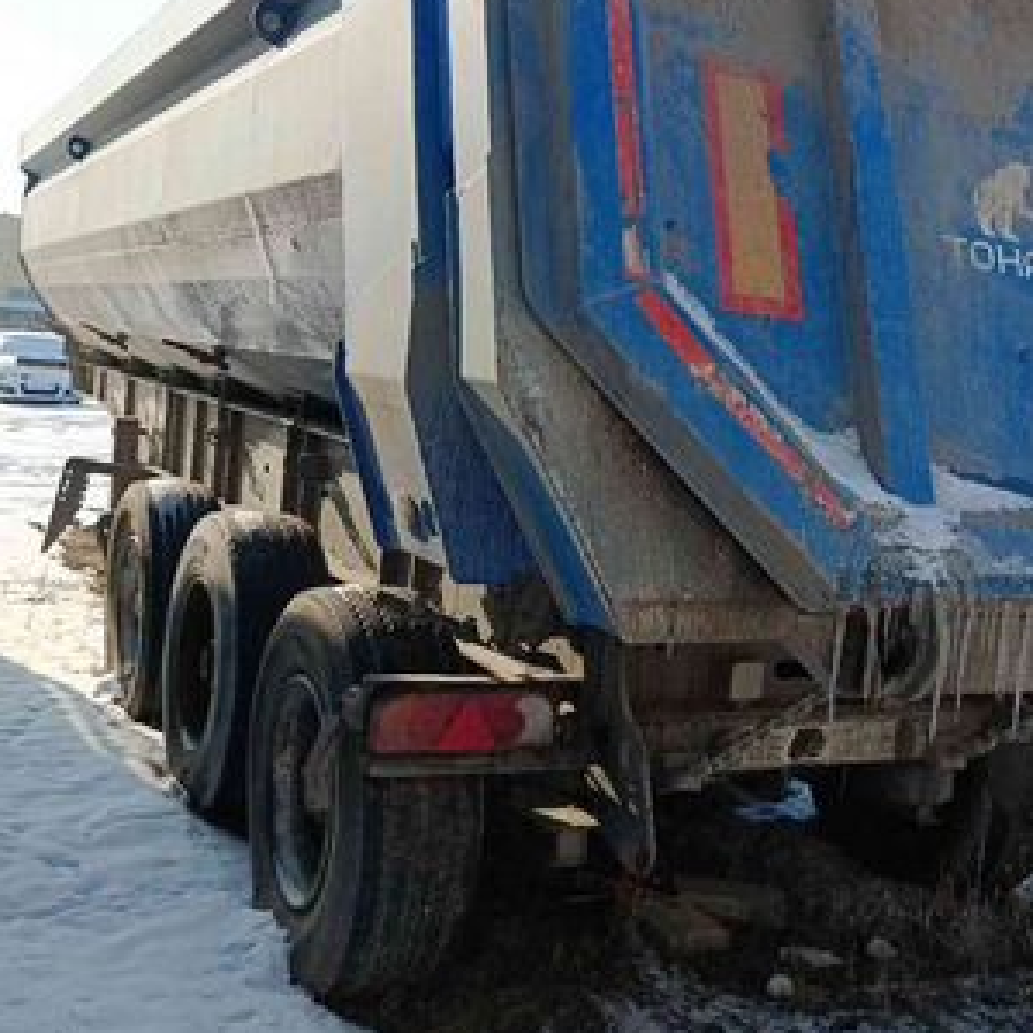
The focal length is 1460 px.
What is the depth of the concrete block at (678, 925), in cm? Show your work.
Edges: (643, 903), (718, 954)
True size ≈ 25.7 cm
Apparent size = √((718 - 643)² + (954 - 903)²) = 91 px
Distance from the camera = focal length · true size / apparent size = 1460 · 25.7 / 91 = 412.3 cm
